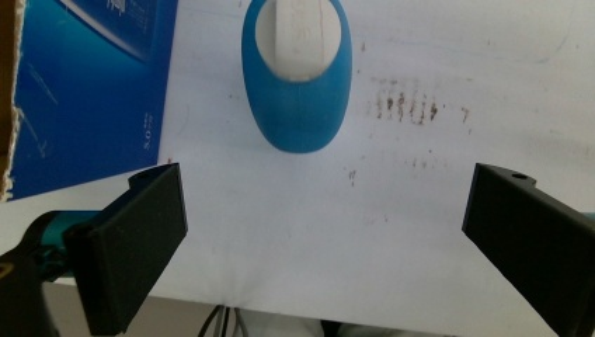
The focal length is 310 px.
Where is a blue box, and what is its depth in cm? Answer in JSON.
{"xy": [86, 52], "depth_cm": 18.0}
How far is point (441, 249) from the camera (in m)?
0.33
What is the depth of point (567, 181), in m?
0.32
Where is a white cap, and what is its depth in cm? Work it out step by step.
Location: (298, 24)
Edges: (257, 40), (340, 40)
Apparent size = 340 - 257 = 83 px
True size ~ 3.2 cm
Distance = focal length * true size / apparent size = 310 * 3.2 / 83 = 12.0 cm
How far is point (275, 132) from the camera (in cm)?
15.2
